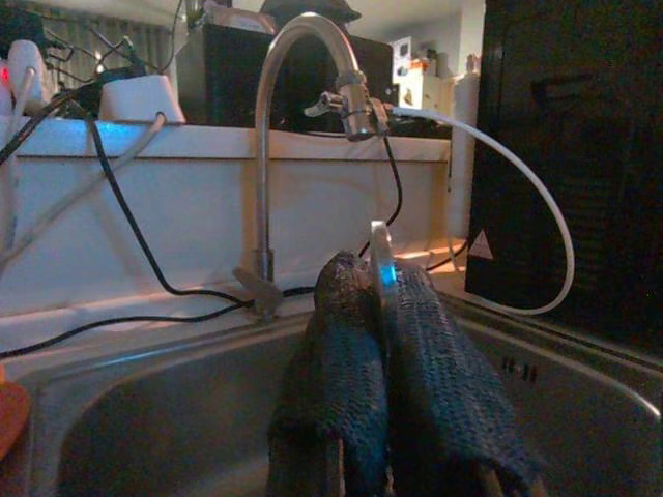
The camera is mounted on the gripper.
Operator: Compute the depth of the surface at [169, 86] in camera coordinates. Reply in plain English.
Robot: The z-distance from the camera to the surface at [169, 86] is 433 mm.
Operator: How far away from the viewer does the surface at [630, 241] sit? Reply in plain English.
Robot: The camera sees the surface at [630, 241] at a depth of 432 mm.
Operator: Let me know the depth of the surface at [205, 334]. Reply in plain English.
Robot: The estimated depth of the surface at [205, 334] from the camera is 479 mm.
Operator: what depth is the surface at [347, 257] at
Reply in plain English.
Robot: The surface at [347, 257] lies at roughly 90 mm from the camera.
Operator: How far does the surface at [408, 352] lie from the point of view of this shot? Reply in plain English.
Robot: Along the camera's viewing axis, the surface at [408, 352] is 64 mm out.
Operator: Tell me the distance from the viewpoint to the surface at [442, 267]. Reply in plain English.
Robot: The distance between the lens and the surface at [442, 267] is 743 mm.
Operator: The surface at [336, 17] is how far from the camera? Reply in plain English.
Robot: Seen from the camera, the surface at [336, 17] lies at a depth of 671 mm.
Operator: Measure how far the surface at [336, 17] and the surface at [169, 86] are from each other. Reply in plain English.
Robot: In the real scene, the surface at [336, 17] and the surface at [169, 86] are separated by 362 mm, point to point.
